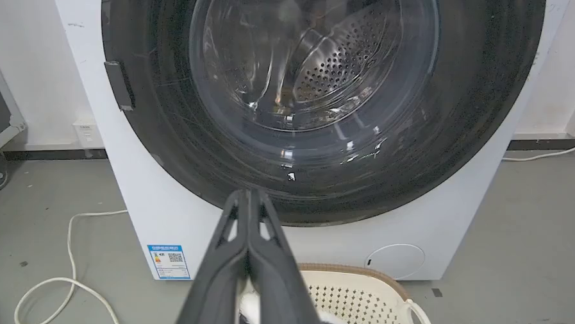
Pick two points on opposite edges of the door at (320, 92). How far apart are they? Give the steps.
Physical size ≈ 48.1 cm
Edges: (113, 92), (518, 92)
Apparent size = 518 - 113 = 405 px
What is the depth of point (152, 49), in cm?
37.5
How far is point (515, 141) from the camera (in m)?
1.016
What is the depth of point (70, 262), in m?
0.776
